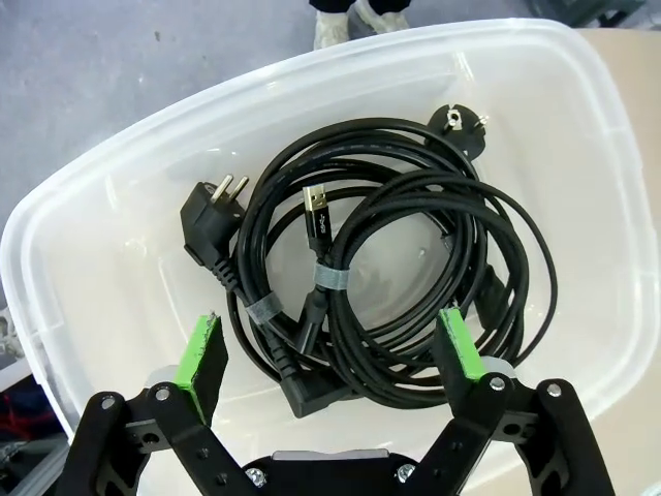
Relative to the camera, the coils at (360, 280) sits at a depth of 24.7 centimeters.
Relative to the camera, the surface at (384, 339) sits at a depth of 22.5 centimeters.
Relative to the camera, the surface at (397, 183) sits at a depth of 19.4 centimeters.
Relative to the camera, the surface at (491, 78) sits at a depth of 19.5 centimeters.
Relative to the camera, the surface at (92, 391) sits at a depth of 17.3 centimeters.
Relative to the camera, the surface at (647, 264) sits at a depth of 15.3 centimeters.
